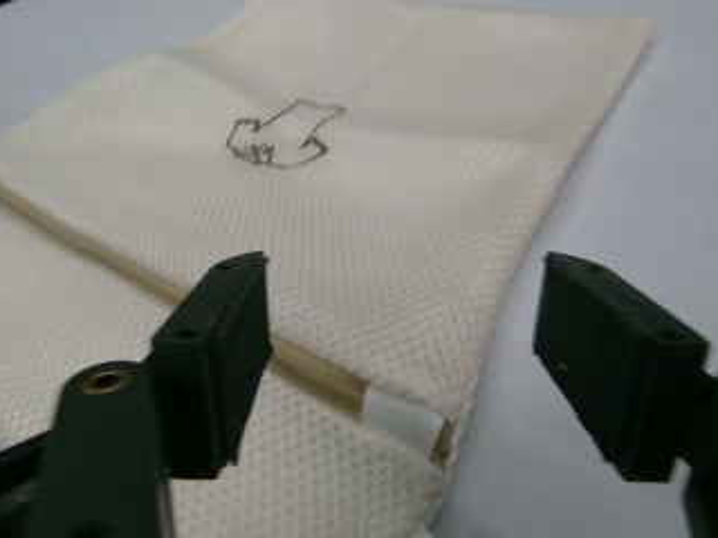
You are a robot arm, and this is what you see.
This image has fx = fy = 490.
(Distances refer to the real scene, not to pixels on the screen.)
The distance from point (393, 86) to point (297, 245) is 14 cm.
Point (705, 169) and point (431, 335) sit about 15 cm from each other.
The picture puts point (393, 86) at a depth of 29 cm.
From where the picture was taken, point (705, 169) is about 21 cm away.
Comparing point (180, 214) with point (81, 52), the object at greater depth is point (81, 52).
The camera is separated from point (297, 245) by 20 cm.
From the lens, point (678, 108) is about 25 cm away.
